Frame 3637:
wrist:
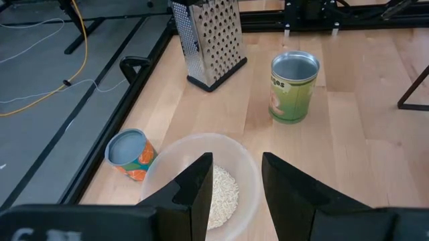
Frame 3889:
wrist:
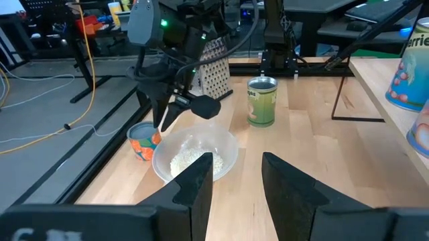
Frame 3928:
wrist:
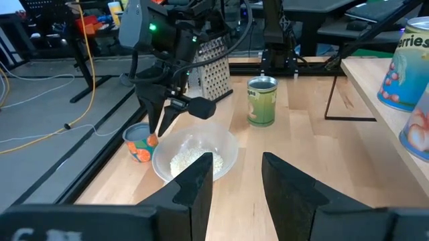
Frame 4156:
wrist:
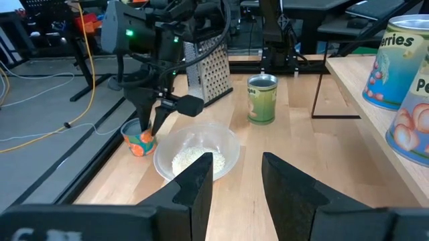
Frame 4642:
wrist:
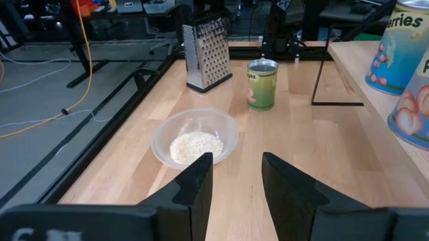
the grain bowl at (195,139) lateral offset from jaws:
Left: 52mm
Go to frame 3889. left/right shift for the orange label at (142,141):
Left: 159mm
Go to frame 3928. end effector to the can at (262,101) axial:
363mm
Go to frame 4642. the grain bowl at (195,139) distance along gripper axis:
299mm
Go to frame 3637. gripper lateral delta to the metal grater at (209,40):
Left: 24mm
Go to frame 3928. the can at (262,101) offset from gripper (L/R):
Right: 88mm
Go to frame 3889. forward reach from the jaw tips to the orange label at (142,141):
296mm
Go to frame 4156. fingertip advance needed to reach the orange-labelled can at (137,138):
303mm
